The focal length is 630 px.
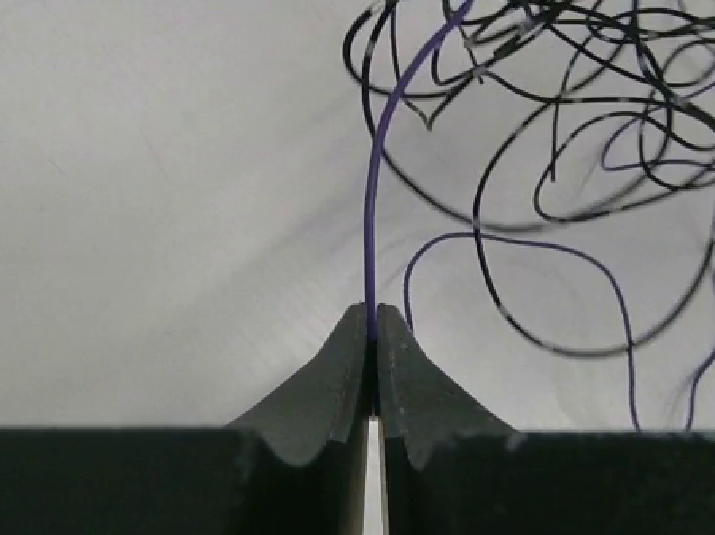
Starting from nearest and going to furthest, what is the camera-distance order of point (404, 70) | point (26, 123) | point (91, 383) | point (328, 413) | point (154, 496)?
1. point (154, 496)
2. point (328, 413)
3. point (91, 383)
4. point (26, 123)
5. point (404, 70)

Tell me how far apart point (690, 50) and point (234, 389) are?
0.263 meters

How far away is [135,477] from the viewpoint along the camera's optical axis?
3.2 centimetres

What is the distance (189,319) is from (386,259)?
77mm

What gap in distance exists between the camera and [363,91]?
261 mm

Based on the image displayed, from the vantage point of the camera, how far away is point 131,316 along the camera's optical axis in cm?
22.4

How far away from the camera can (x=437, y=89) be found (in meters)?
0.266

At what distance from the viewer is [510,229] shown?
254 millimetres

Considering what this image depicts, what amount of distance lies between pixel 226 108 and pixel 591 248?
0.530ft

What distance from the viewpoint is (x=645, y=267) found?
25.8cm

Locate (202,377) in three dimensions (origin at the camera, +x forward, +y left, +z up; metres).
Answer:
(0.222, 0.057, -0.039)

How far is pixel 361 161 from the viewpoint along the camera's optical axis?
0.252m

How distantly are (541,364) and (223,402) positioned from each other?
0.397ft

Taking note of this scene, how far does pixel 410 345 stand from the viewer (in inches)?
4.51

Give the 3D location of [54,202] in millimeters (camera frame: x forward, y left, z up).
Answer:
(231, 114, 24)

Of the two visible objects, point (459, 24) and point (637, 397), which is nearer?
point (637, 397)

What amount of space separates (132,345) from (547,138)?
0.618 ft

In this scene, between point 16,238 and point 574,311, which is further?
point 574,311

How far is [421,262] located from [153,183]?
108 mm

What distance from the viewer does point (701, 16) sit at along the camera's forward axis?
298 millimetres

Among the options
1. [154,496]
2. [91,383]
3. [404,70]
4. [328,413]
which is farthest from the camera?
[404,70]

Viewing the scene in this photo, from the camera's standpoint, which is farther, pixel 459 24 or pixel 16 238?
pixel 459 24

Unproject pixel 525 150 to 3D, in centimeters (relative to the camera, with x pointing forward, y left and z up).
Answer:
(26.4, -7.1, 5.0)
